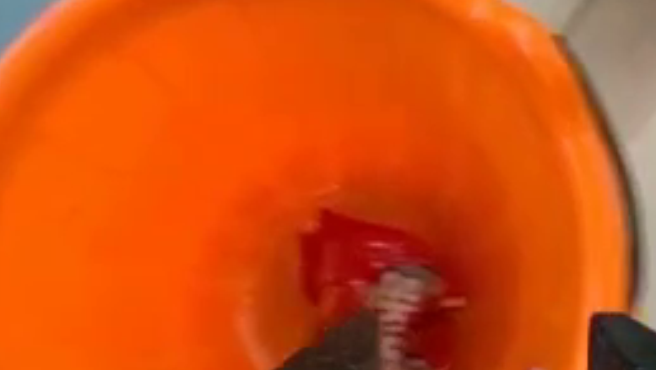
more distant: the point at (619, 107) or the orange bucket at (102, 120): The point at (619, 107)
closest between the point at (206, 280) and the point at (24, 274): The point at (24, 274)
the point at (566, 323) depth value: 7.3 inches
direct distance the orange bucket at (102, 120)–the point at (24, 274): 1.8 inches
nearest to cam (the point at (13, 183)|the point at (611, 107)): The point at (13, 183)
measured depth of the point at (1, 234): 8.7 inches
spatial distance the point at (611, 107) to the point at (1, 234): 8.5 inches
Euclidean distance the point at (619, 107) to the point at (566, 323): 5.9 inches
